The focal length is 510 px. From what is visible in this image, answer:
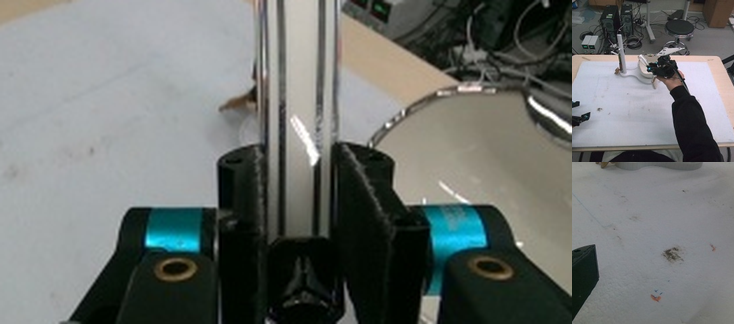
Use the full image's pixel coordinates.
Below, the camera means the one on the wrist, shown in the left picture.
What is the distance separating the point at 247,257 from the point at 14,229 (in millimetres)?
281

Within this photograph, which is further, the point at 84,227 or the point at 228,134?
the point at 228,134

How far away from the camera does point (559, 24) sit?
1530mm

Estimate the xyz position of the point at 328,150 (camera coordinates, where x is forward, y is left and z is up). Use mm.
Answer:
(105, -9, 2)

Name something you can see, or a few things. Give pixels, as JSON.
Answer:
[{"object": "round mirror", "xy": [524, 180]}]

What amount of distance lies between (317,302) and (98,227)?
0.247m

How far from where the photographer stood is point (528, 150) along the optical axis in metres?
0.252

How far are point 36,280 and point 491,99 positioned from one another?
0.266m

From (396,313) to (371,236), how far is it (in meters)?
0.012

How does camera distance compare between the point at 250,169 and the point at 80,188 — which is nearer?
the point at 250,169

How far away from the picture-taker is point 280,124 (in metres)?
0.103

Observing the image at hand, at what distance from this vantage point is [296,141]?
0.339 feet

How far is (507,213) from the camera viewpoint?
277 mm

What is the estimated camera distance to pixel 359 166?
0.312 ft

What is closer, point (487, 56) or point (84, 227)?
point (84, 227)

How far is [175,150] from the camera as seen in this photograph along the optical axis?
358 millimetres

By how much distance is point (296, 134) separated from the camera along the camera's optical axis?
103mm

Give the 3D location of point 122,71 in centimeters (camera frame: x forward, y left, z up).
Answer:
(41.3, 13.7, 7.5)
